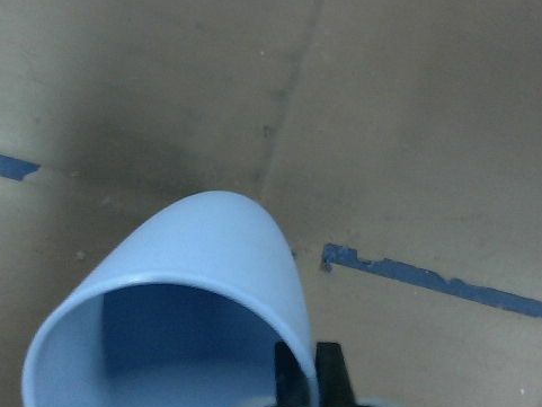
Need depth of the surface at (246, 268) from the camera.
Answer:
I'd say 14.2 centimeters.
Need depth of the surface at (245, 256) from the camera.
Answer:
I'd say 14.9 centimeters.
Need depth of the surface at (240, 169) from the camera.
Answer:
I'd say 26.1 centimeters.
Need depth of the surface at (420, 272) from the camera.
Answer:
I'd say 28.7 centimeters.
